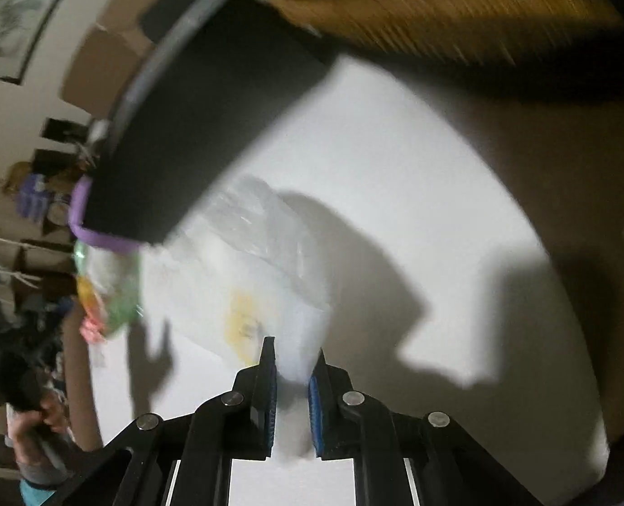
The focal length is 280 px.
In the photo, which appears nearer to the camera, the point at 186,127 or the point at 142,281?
the point at 186,127

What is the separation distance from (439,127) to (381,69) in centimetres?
7.7

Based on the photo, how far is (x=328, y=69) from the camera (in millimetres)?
211

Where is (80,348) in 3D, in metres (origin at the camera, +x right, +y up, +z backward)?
(-0.943, -0.382, -0.806)

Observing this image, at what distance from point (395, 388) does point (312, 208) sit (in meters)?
0.127

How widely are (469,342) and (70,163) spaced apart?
2398 mm

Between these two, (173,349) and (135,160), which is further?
(173,349)

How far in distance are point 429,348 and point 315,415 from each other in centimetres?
8.2

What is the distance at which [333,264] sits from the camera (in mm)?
174

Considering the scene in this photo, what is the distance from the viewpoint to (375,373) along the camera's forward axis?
143 mm

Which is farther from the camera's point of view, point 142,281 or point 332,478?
point 142,281

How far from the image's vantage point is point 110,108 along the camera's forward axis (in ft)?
3.945

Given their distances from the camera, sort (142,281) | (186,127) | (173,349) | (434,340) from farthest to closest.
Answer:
1. (142,281)
2. (173,349)
3. (186,127)
4. (434,340)

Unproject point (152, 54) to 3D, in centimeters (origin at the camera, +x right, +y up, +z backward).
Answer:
(-26.4, 35.3, -33.5)

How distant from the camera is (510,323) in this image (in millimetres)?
107

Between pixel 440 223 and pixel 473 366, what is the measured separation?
2.99 inches

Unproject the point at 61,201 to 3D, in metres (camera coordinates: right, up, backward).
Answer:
(-1.690, 0.395, -1.319)

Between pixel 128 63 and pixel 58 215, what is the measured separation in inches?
46.07

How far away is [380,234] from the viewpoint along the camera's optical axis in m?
0.160

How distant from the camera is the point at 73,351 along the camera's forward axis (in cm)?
78.1

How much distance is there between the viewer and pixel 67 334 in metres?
0.813

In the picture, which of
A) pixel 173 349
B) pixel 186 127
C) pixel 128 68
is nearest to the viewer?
pixel 186 127

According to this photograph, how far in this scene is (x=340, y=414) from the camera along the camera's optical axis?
0.071 metres
